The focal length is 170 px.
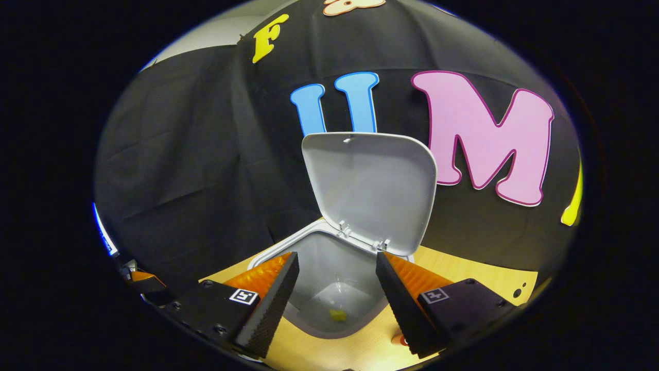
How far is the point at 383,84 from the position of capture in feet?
0.941

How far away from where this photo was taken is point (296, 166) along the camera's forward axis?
58.1 centimetres

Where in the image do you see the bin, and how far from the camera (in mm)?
(309,247), 312 mm

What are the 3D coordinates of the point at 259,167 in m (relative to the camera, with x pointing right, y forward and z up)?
(-0.270, 0.577, 0.097)

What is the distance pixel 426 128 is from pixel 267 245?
804 millimetres

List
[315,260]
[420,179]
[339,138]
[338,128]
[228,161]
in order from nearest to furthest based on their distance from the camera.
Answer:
1. [420,179]
2. [339,138]
3. [315,260]
4. [338,128]
5. [228,161]

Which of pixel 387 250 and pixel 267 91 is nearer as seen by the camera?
pixel 387 250

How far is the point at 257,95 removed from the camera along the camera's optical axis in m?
0.474

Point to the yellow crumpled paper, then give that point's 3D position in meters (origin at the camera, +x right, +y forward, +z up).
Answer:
(337, 314), at (0.018, 0.336, -0.397)

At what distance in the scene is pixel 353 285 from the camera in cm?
39.2

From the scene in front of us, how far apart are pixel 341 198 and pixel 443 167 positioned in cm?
25.1

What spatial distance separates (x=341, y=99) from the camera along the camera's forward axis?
37.0 centimetres

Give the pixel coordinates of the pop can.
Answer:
[398, 340]

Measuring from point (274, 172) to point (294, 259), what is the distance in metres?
0.512

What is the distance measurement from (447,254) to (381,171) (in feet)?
1.815

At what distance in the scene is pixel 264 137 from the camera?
0.522m

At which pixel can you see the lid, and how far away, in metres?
[370, 190], 0.191 metres

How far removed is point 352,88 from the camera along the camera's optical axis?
0.333 metres

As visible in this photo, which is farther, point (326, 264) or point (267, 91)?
point (267, 91)

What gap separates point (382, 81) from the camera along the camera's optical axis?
283 millimetres

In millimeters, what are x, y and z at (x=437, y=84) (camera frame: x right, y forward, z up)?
(215, 208, 242)
